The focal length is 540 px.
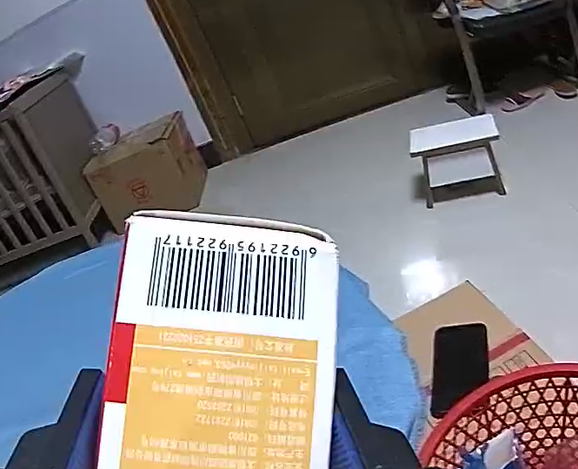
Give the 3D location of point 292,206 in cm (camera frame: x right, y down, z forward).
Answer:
(1.5, -11.2, 212.9)

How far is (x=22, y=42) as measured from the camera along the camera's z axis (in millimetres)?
2417

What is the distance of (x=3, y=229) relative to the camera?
7.265 ft

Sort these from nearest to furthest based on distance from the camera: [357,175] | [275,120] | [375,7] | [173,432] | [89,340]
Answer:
1. [173,432]
2. [89,340]
3. [357,175]
4. [375,7]
5. [275,120]

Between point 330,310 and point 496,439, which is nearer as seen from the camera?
point 330,310

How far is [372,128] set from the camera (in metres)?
2.52

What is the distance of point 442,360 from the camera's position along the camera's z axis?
64.3 centimetres

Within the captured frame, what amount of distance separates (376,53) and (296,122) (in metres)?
0.56

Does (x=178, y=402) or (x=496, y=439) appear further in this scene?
(x=496, y=439)

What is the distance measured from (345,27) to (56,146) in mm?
1517

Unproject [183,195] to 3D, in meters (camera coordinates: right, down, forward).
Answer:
(-0.482, -0.179, 2.428)

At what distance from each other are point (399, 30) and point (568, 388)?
2449 mm

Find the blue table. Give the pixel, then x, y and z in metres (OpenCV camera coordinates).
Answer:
(0, 432), at (-0.334, 0.237, 0.533)

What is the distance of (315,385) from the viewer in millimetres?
97

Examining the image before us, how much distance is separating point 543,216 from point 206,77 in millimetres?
1784

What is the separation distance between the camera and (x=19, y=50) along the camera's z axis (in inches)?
96.07

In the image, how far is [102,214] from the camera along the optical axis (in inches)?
96.63

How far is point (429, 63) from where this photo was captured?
264.8cm
